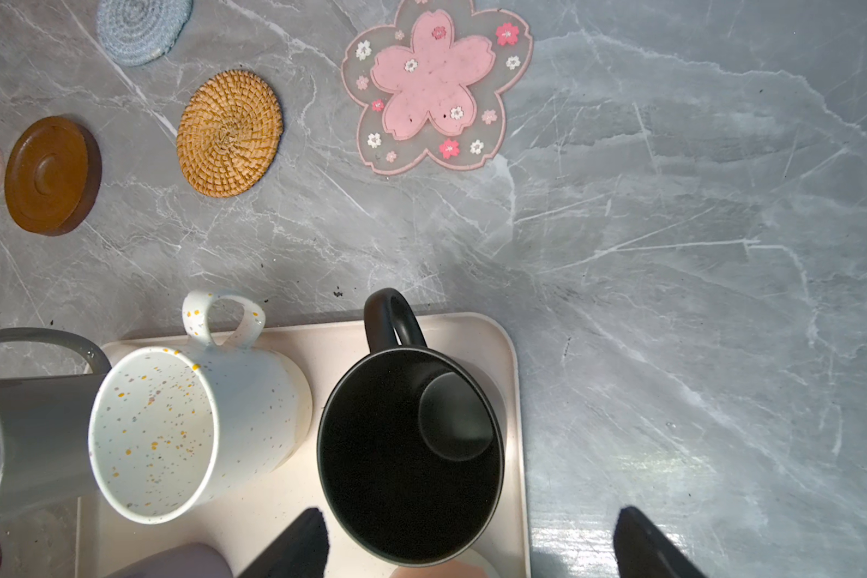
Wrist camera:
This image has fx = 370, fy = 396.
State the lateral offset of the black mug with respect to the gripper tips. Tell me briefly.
Estimate: 1.4 inches left.
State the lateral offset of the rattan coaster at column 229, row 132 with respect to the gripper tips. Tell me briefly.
Estimate: 8.1 inches left.
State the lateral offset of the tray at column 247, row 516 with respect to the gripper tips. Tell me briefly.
Estimate: 6.8 inches left.
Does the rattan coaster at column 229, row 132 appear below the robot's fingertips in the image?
No.
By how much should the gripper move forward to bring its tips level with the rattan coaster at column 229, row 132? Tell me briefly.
The rattan coaster at column 229, row 132 is 11.6 inches ahead.
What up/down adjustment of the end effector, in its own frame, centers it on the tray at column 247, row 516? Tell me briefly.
It's 6.9 inches down in the gripper's frame.
